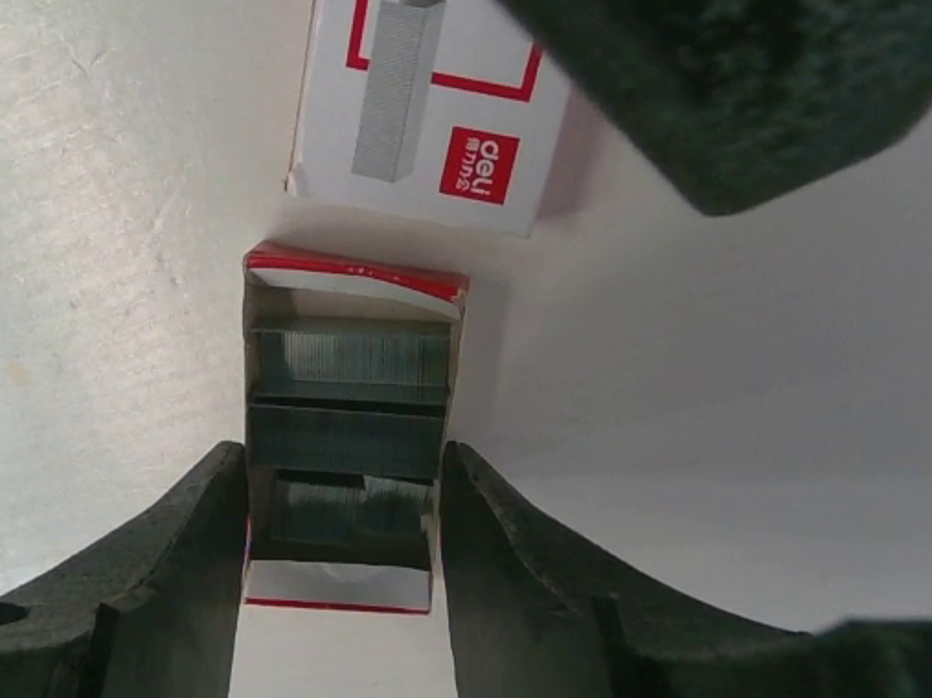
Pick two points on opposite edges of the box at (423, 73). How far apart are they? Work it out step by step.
True size ≈ 3.7 cm
Edges: (310, 56), (566, 95)
Apparent size = sqrt((566 - 310)^2 + (95 - 56)^2) = 259 px
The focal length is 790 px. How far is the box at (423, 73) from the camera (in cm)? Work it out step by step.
Depth = focal length * true size / apparent size = 790 * 3.7 / 259 = 11.3 cm
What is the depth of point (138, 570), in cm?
8.6
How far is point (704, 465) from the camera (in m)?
0.144
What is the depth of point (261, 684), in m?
0.183
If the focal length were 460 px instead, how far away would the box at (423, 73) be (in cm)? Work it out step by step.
Depth = focal length * true size / apparent size = 460 * 3.7 / 259 = 6.6 cm
